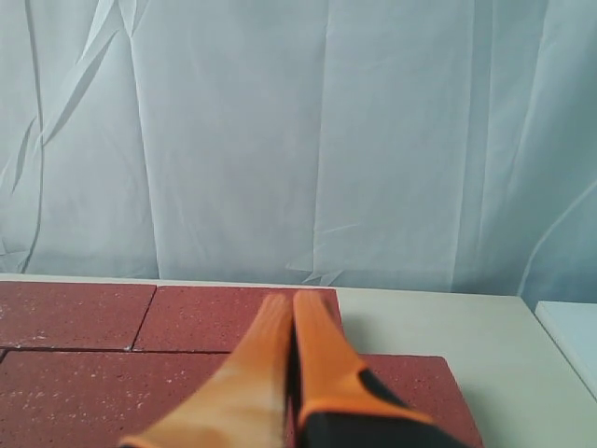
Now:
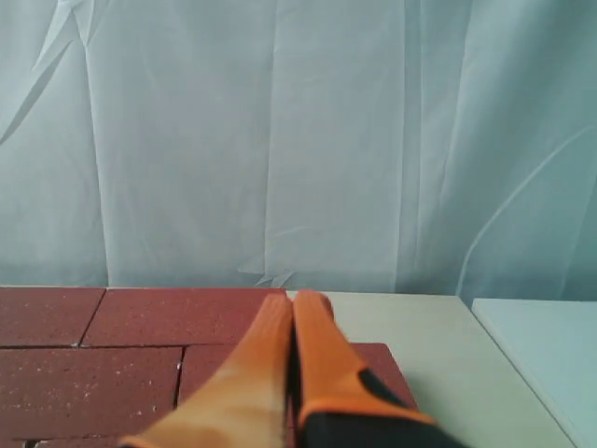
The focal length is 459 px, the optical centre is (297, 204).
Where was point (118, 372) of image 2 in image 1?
[169, 381]
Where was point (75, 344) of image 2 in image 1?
[127, 348]
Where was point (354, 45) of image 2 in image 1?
[415, 28]
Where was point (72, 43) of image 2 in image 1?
[117, 34]
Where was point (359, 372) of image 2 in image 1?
on the gripper
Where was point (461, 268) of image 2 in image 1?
[525, 267]
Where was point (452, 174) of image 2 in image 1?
[521, 167]
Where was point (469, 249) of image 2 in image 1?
[535, 247]
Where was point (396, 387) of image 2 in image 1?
[458, 409]
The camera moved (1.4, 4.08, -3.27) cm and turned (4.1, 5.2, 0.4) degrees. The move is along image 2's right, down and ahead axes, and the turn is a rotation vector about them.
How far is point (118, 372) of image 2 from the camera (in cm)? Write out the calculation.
Match in image 1: (169, 381)
Lens distortion: small
Without the rotation = (169, 381) rotated by (-4.1, -5.2, -0.4) degrees = (119, 427)
Parallax in y = 427 - 372 = 55 px
Pixels from centre = 427 - 204 = 223 px
Depth = (focal length * move down - pixels from centre * move ahead) / parallax = (459 * 4.08 - 223 * (-3.27)) / 55 = (1872.72 - (-729.21)) / 55 = 2601.93 / 55 = 47.3 cm
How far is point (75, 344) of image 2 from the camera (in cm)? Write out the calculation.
Match in image 1: (127, 348)
Lens distortion: small
Without the rotation = (127, 348) rotated by (-4.1, -5.2, -0.4) degrees = (74, 393)
Parallax in y = 393 - 344 = 49 px
Pixels from centre = 393 - 204 = 189 px
Depth = (focal length * move down - pixels from centre * move ahead) / parallax = (459 * 4.08 - 189 * (-3.27)) / 49 = (1872.72 - (-618.03)) / 49 = 2490.75 / 49 = 50.8 cm
